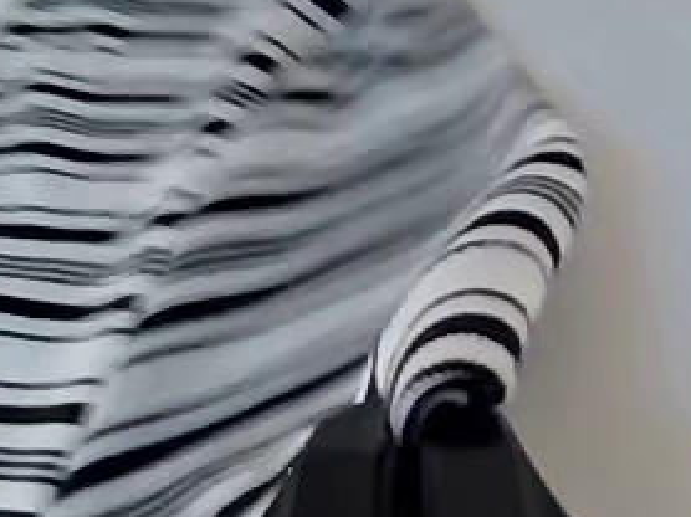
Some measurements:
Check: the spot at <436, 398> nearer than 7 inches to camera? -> yep
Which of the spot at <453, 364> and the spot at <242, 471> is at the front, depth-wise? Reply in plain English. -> The spot at <453, 364> is closest.
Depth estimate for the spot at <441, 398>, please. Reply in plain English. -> It's 3.5 inches away.
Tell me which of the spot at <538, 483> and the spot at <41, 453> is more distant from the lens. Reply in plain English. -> It's the spot at <41, 453>.
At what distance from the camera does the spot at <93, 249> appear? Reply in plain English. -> About 6.3 inches.
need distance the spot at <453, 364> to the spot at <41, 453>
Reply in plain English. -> I get 2.9 inches.
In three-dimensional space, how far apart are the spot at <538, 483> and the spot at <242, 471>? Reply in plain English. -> I'd say 2.2 inches.
